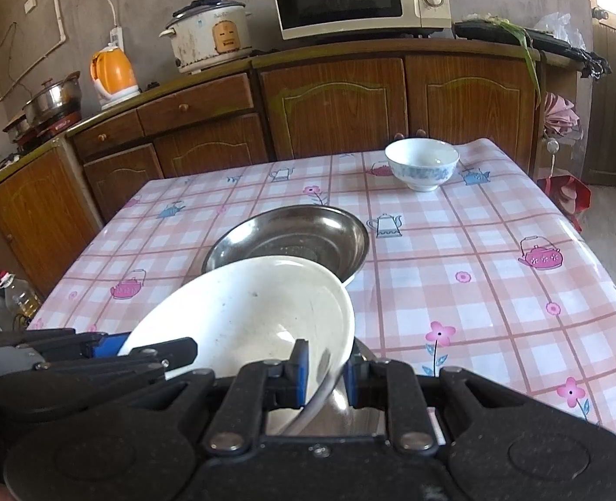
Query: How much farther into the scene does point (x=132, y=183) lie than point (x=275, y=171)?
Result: 32.2 centimeters
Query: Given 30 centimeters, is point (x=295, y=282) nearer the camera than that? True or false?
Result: True
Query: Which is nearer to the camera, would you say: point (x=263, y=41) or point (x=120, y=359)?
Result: Point (x=120, y=359)
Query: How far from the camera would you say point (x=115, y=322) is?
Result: 39.6 centimeters
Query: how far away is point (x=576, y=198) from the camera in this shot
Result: 88.9 centimeters
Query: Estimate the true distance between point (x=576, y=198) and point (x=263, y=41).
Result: 134.5 centimeters
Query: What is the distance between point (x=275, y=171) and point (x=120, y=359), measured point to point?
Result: 59.5 centimeters
